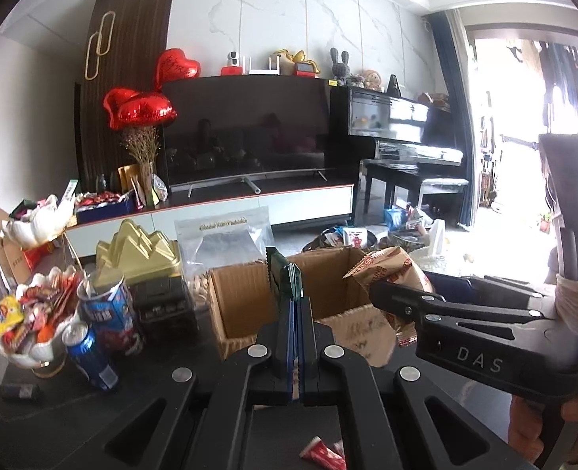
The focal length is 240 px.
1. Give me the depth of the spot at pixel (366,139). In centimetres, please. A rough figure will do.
approximately 145 centimetres
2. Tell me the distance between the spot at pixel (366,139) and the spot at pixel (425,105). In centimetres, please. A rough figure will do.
approximately 99 centimetres
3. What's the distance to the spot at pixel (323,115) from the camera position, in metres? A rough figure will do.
approximately 1.65 metres
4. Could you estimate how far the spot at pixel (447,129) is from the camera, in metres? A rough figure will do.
approximately 1.92 metres
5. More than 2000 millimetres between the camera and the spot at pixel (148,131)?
nope
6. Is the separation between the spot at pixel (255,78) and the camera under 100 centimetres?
nope
